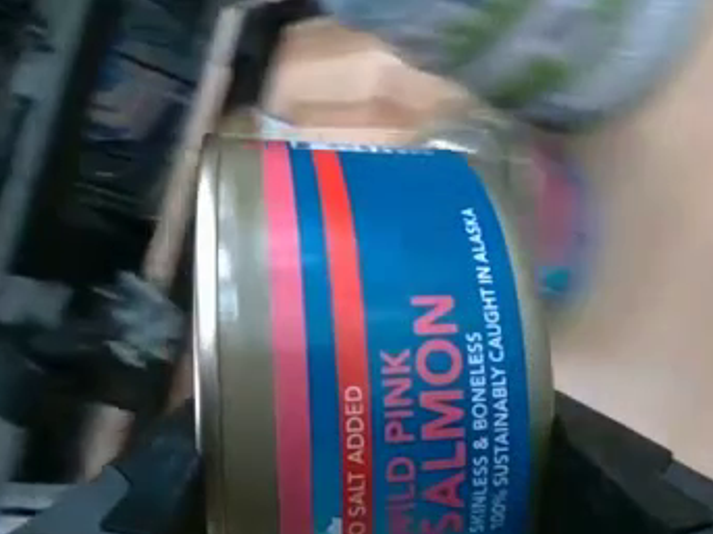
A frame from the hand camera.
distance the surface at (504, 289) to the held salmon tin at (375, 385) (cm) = 2.2
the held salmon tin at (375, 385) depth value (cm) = 7.9
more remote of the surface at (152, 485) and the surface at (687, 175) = surface at (687, 175)
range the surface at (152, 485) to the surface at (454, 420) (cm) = 3.6
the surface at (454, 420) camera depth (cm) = 8.1
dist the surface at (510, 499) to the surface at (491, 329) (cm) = 2.2
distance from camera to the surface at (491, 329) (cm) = 8.5
